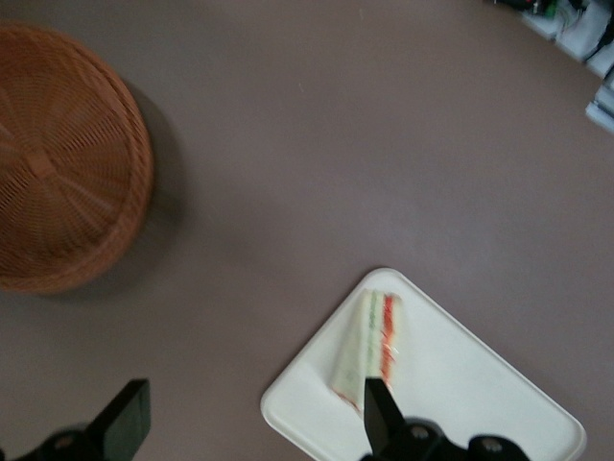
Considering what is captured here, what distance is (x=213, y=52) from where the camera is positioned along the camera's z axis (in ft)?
1.47

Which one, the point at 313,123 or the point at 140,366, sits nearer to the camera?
the point at 313,123

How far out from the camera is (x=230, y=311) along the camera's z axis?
0.48 m

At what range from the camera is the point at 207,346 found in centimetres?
48.6

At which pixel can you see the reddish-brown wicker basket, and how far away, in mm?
(57, 159), 445 mm

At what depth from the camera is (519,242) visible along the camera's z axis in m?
0.47

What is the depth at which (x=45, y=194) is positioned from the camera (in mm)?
449

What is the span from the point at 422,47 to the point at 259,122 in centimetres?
21.7

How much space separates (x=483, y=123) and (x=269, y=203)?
0.28 metres

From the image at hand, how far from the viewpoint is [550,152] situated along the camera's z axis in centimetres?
45.9

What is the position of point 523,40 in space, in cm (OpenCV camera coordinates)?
(25.8, -23.4, 44.6)

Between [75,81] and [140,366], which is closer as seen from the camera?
[75,81]

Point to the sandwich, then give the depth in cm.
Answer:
[368,343], 48.1 cm

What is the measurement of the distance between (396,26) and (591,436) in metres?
0.59

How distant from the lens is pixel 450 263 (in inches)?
18.62

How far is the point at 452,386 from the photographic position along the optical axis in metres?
0.49

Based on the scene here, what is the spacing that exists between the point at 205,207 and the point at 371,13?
31.0 cm

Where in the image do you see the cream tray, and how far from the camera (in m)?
(460, 384), 0.487 m

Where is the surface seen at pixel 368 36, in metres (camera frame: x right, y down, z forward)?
(0.071, -0.239, 0.447)
